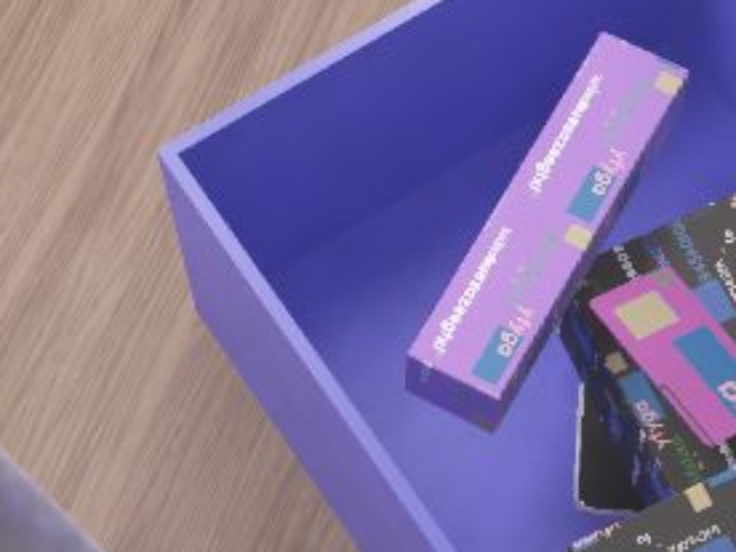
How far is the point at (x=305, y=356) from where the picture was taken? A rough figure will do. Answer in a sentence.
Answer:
The range from the camera to the point at (x=305, y=356) is 103 cm.
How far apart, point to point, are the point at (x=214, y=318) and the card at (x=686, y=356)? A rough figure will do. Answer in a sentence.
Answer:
The estimated distance from the card at (x=686, y=356) to the point at (x=214, y=318) is 25 cm.
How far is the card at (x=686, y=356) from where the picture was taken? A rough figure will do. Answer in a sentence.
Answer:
By my estimate, the card at (x=686, y=356) is 108 cm from the camera.
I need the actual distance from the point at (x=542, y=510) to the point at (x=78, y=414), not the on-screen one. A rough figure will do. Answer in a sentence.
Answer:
The actual distance between the point at (x=542, y=510) and the point at (x=78, y=414) is close to 24 cm.
